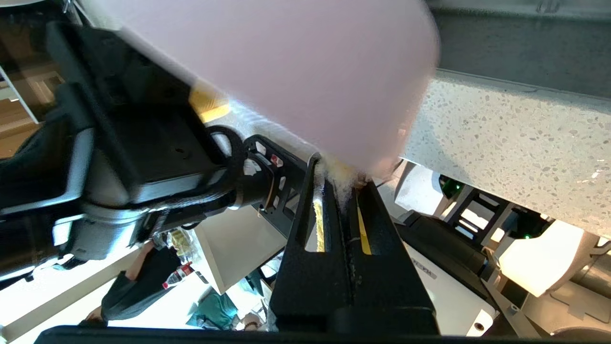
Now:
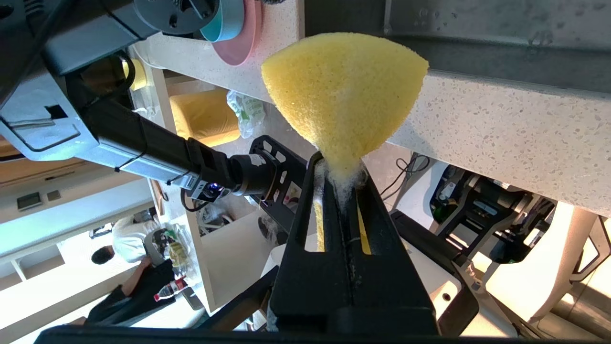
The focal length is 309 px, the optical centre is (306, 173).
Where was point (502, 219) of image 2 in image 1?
hidden
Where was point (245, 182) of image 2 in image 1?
[239, 195]
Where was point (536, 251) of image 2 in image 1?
[555, 226]
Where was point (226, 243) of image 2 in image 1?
[229, 224]
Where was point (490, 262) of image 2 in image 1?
[503, 234]
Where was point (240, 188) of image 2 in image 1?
[236, 200]
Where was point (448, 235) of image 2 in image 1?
[461, 215]
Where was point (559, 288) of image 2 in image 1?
[578, 262]
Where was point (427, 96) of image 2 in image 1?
[464, 111]
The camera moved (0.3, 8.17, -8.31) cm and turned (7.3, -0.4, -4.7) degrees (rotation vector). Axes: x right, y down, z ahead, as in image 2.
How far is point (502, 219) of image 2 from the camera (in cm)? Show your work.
In image 1: hidden, so can't triangulate
Estimated depth ≈ 94.4 cm
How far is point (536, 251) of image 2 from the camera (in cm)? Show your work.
In image 1: (555, 226)
Lens distortion: small
With the camera's turn undone = (555, 226) rotated by (-7.3, 0.4, 4.7) degrees = (560, 290)
Disparity in y = 290 − 251 = 39 px
Pixels from centre = 290 − 173 = 117 px
Depth = (focal length × move down − pixels from centre × move ahead) / disparity = (309 × 8.17 − 117 × (-8.31)) / 39 = (2524.53 − (-972.27)) / 39 = 3496.8 / 39 = 89.7 cm
